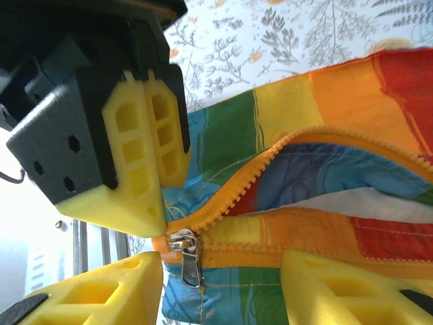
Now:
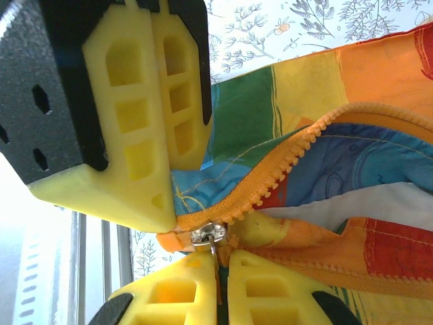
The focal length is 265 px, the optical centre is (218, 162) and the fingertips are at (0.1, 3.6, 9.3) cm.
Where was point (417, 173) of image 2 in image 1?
[374, 179]
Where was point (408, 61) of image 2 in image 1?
[369, 81]
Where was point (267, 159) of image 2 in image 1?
[233, 179]
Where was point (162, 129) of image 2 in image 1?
[153, 158]
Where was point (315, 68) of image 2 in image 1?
[291, 90]
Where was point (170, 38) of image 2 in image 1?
[156, 95]
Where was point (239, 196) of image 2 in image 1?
[211, 207]
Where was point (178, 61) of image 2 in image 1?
[162, 109]
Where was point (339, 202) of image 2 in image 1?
[307, 205]
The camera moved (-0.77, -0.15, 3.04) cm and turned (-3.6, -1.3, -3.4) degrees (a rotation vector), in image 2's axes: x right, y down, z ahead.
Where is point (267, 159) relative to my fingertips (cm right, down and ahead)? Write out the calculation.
In image 1: (233, 179)
Lens distortion: small
Without the rotation = (233, 179) rotated by (3.6, 1.3, 3.4) degrees = (238, 163)
Shift in x = 238 - 267 = -29 px
Pixels from centre = 238 - 218 = 20 px
Depth = (focal length * move right - pixels from centre * move ahead) / shift = (265 * (-0.77) - 20 * 3.04) / (-29) = (-204.05 - 60.8) / (-29) = -264.85 / (-29) = 9.1 cm
Right of the camera = (x - centre x) * depth / focal length = (267 - 218) * 9.1 / 265 = 1.7 cm
Down from the camera = (y - centre y) * depth / focal length = (159 - 162) * 9.1 / 265 = -0.1 cm
Offset = (right, down, depth) - fingertips = (1.7, -0.1, 9.1) - (0.1, 3.6, 9.3) = (1.6, -3.7, -0.2) cm
Between the fingers? no
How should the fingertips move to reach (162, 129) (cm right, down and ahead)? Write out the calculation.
In image 1: (153, 158)
Lens distortion: small
Without the rotation = (153, 158) rotated by (3.6, 1.3, 3.4) degrees = (160, 138)
Shift in y = 138 - 129 = 9 px, too small to triangulate
Depth ≈ 7.3 cm
Right of the camera = (x - centre x) * depth / focal length = (162 - 218) * 7.3 / 265 = -1.5 cm
Down from the camera = (y - centre y) * depth / focal length = (129 - 162) * 7.3 / 265 = -0.9 cm
Offset = (right, down, depth) - fingertips = (-1.5, -0.9, 7.3) - (0.1, 3.6, 9.3) = (-1.6, -4.5, -2.0) cm
Between the fingers? no
